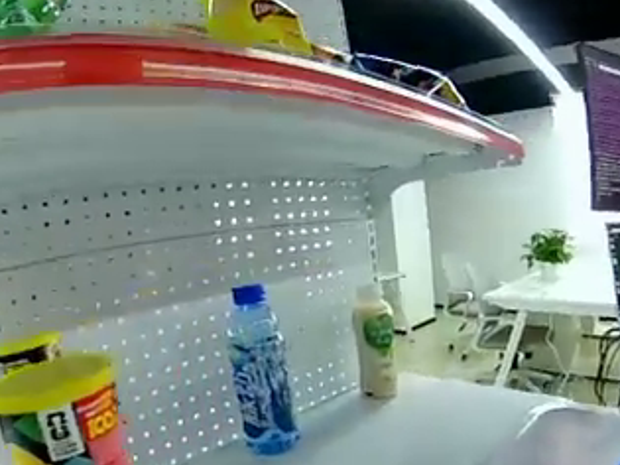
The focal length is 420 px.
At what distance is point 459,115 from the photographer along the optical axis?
1.338 ft

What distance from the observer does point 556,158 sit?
4.04 m

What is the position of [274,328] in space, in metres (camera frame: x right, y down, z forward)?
(-0.042, 0.111, 0.476)

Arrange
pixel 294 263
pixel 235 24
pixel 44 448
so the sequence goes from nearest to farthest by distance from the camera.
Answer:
pixel 44 448
pixel 235 24
pixel 294 263

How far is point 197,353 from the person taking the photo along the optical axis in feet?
1.66

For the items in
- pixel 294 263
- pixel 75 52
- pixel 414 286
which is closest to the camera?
pixel 75 52

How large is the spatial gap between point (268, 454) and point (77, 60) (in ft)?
1.51

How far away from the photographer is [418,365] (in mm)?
3321

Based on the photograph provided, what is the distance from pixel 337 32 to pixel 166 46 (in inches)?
24.91

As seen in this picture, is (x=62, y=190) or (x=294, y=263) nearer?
(x=62, y=190)

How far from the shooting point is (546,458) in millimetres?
327

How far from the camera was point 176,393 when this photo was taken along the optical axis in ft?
1.56

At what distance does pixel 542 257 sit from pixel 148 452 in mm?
2816

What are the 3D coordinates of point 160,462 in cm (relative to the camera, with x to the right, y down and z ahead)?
(-19.2, 28.0, 44.0)

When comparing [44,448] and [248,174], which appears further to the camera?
[248,174]

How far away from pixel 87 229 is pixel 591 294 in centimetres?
238.0

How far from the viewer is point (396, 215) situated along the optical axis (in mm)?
4445

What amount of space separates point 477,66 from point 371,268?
4.05 meters

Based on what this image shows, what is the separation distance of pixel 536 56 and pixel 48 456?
3.83 m

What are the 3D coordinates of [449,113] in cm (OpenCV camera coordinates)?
(13.8, -12.5, 39.3)

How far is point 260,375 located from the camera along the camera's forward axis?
452mm

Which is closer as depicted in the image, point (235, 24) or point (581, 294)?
point (235, 24)

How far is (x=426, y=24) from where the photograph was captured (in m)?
3.42
